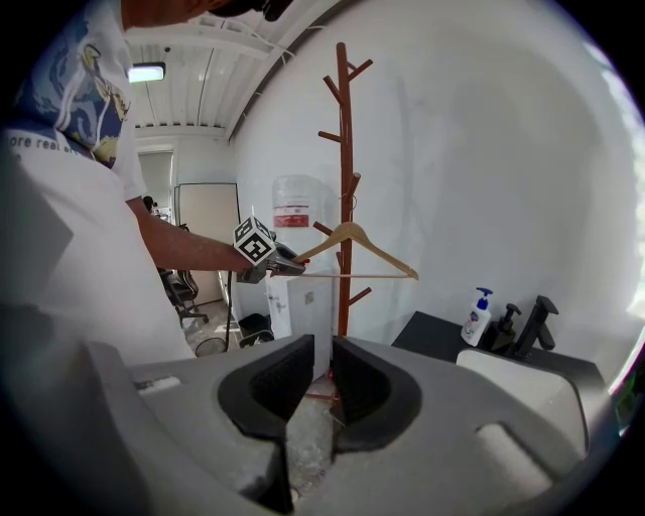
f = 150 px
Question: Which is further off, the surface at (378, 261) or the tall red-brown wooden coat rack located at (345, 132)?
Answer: I think the surface at (378, 261).

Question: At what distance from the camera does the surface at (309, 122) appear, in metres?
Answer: It's about 0.760 metres away.

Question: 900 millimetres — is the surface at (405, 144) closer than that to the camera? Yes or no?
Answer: yes

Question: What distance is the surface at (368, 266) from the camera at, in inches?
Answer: 26.3 inches from the camera.

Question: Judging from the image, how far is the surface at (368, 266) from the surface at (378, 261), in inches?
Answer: Straight line: 2.3 inches.

